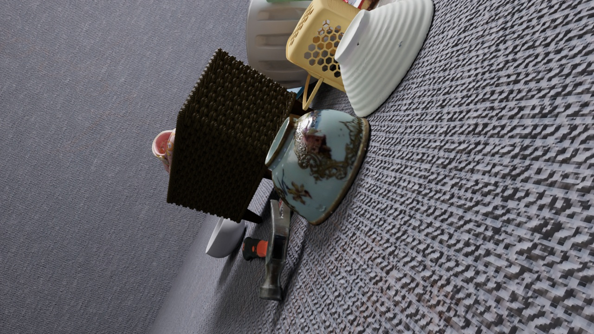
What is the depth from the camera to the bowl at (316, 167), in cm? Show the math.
Edges: (364, 118), (310, 224)
Actual size across the view: about 15.8 cm
Apparent size = sqrt((364 - 310)^2 + (224 - 118)^2) = 119 px
Focal length: about 430 px
Distance from the camera = focal length * actual size / apparent size = 430 * 15.8 / 119 = 57.1 cm
